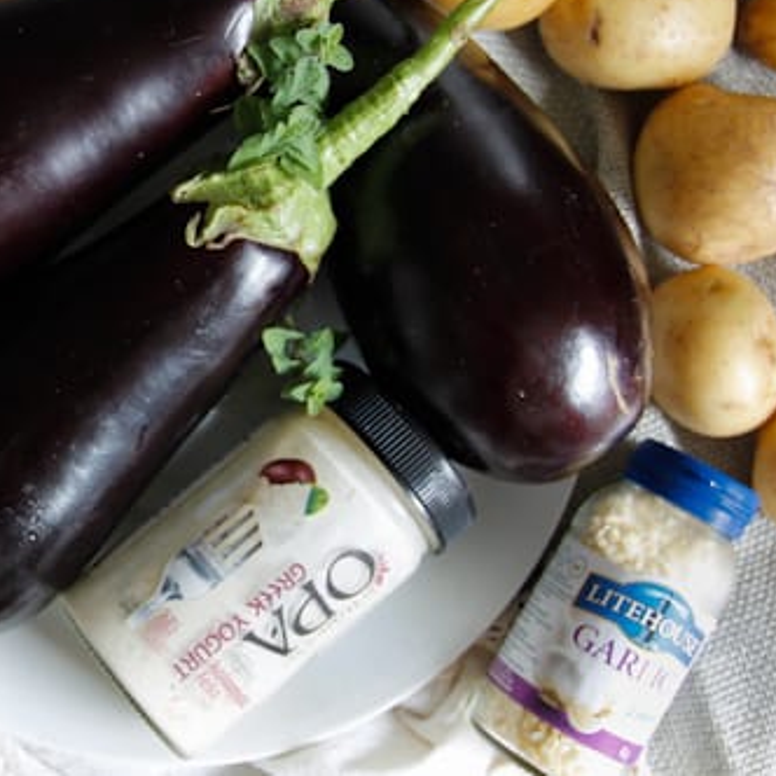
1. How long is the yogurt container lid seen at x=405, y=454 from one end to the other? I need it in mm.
Approximately 61 mm.
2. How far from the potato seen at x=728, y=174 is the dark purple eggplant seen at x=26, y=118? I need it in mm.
Approximately 219 mm.
